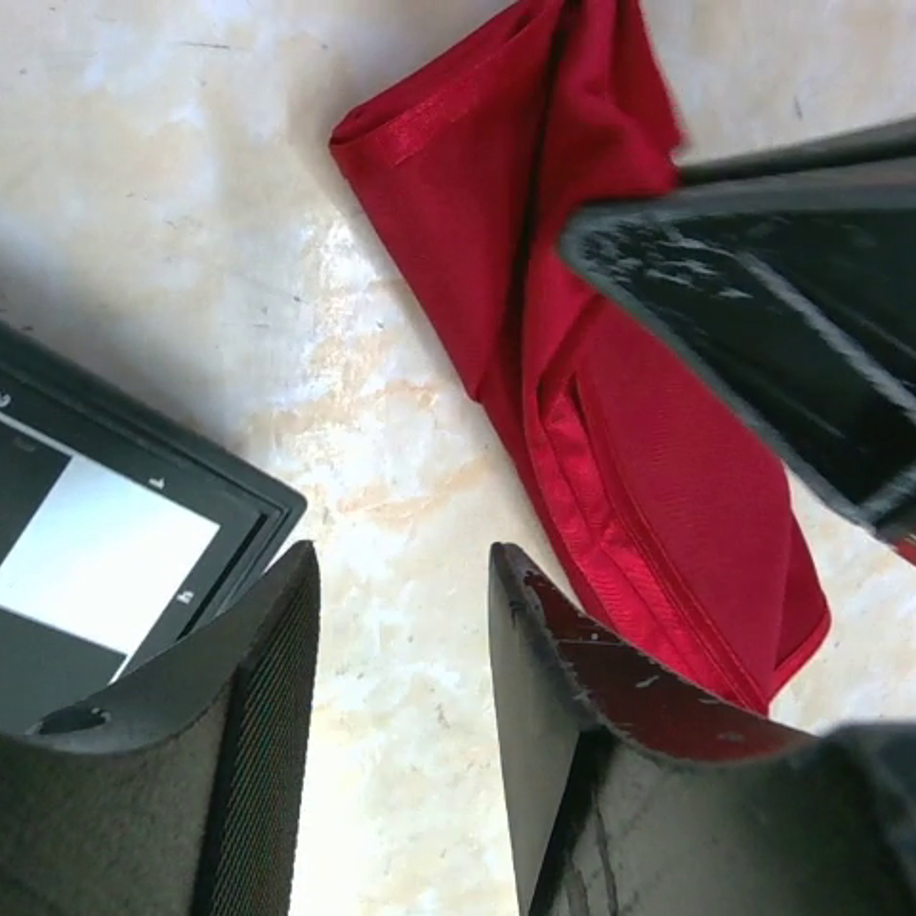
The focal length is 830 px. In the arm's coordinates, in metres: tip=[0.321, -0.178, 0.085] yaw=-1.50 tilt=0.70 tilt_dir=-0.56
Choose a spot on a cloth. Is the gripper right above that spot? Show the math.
Cloth: at (523, 132)
Going straight down, the gripper lands at: (281, 454)
Offset right in the picture ~ 0.059 m
Offset up in the picture ~ 0.077 m
Picture right, in the arm's axes = (cos(yaw), sin(yaw)) = (cos(-1.50), sin(-1.50)) = (0.071, -0.997)
Picture up, in the arm's axes = (-sin(yaw), cos(yaw)) = (0.997, 0.071)
Move = offset right * picture right + offset up * picture up = 0.059 * (0.071, -0.997) + 0.077 * (0.997, 0.071) = (0.081, -0.053) m
Target = tip + move = (0.321, -0.178) + (0.081, -0.053) = (0.402, -0.231) m
Length of the move = sqrt(0.081**2 + (-0.053)**2) = 0.097 m
Lined up (within 0.02 m)? 0.097 >= 0.02, so no
